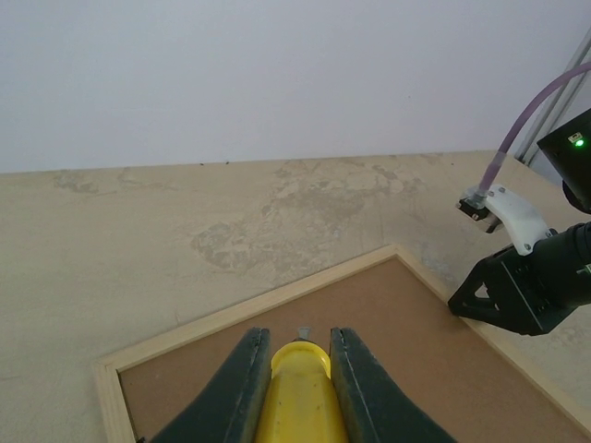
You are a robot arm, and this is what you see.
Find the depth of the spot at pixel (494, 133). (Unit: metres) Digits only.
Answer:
0.718
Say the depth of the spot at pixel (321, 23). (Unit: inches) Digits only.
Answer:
18.5
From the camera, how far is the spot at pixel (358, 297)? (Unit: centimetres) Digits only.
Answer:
37.5
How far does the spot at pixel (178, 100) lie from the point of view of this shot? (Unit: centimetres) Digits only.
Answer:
47.4
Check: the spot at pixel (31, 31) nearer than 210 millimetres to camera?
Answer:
No.
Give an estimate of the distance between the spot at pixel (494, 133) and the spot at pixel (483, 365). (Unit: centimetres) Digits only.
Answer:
54.5
